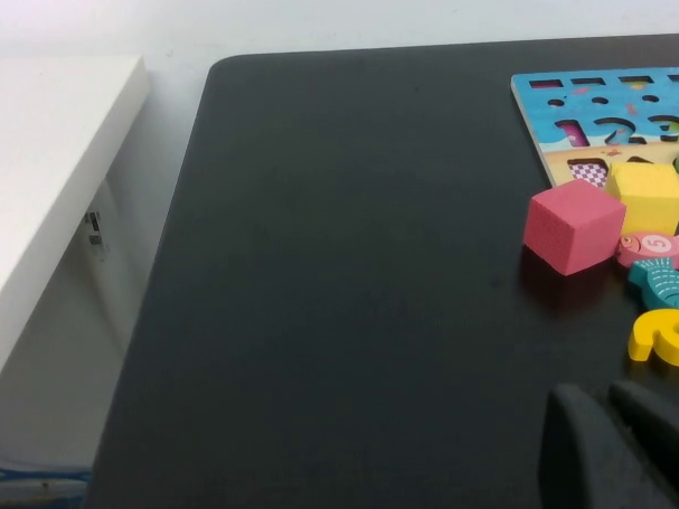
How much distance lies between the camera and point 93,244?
0.70 metres

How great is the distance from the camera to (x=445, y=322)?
37.0 centimetres

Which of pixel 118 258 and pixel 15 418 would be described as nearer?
pixel 118 258

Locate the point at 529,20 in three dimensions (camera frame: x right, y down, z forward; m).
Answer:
(0.182, -0.224, 0.658)

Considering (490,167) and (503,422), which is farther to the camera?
(490,167)

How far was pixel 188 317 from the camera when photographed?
1.246 ft

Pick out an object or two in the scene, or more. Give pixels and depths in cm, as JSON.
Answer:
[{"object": "white shelf", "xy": [32, 186], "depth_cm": 47.4}]

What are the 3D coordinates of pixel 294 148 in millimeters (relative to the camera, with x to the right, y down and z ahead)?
(-34, -82, 522)

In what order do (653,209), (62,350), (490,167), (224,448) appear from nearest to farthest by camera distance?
(224,448), (653,209), (490,167), (62,350)

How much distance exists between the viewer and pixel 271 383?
0.34 meters

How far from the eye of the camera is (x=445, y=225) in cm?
43.7

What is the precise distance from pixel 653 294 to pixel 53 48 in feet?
1.89

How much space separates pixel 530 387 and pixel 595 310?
7.1cm

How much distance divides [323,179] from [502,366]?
202 millimetres

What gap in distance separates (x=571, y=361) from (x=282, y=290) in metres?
0.16

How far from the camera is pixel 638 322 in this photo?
352 millimetres

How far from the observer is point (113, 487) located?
0.974ft

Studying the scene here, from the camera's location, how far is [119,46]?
66.3cm
